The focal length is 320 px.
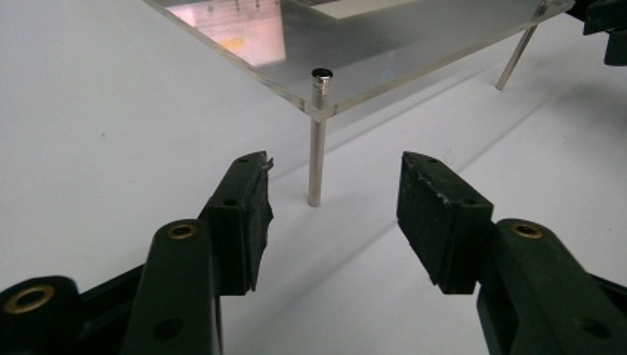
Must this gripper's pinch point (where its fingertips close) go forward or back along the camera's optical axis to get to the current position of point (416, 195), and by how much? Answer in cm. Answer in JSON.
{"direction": "back", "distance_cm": 1.9}

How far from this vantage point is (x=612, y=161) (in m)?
0.238

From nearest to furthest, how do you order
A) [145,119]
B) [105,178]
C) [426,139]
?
[105,178]
[145,119]
[426,139]

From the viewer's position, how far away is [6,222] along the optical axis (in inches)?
5.08

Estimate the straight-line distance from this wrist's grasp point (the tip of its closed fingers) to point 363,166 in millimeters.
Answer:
77

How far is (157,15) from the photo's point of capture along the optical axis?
0.241 meters

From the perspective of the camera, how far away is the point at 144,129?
17.2 cm

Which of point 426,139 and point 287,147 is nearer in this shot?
point 287,147

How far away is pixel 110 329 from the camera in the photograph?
6.1 cm

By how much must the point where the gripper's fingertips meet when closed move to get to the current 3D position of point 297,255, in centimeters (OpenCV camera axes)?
(-1.7, 3.3, 3.3)

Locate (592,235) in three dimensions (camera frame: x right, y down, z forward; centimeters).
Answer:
(16.3, 3.4, 18.6)

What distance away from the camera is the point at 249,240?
78 mm

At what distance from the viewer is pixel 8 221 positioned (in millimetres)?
130

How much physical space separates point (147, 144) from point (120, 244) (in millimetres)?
57

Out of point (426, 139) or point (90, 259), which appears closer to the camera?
point (90, 259)

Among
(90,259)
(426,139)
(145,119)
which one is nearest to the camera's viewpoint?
(90,259)

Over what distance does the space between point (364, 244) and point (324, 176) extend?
0.043 metres

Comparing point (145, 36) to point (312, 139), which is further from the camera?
point (145, 36)

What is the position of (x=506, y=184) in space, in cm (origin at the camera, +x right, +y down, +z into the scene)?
(12.1, 0.4, 20.0)

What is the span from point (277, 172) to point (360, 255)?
60 millimetres

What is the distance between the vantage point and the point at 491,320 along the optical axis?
0.069 meters

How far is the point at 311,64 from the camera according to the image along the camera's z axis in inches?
5.04

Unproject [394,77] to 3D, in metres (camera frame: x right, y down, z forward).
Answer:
(0.032, -0.039, 0.126)

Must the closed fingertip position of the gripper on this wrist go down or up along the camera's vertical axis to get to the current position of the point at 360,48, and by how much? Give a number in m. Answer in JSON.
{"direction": "up", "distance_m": 0.060}

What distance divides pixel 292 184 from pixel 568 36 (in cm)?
42.0

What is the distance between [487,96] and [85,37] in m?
0.297

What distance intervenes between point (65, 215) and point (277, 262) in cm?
9.2
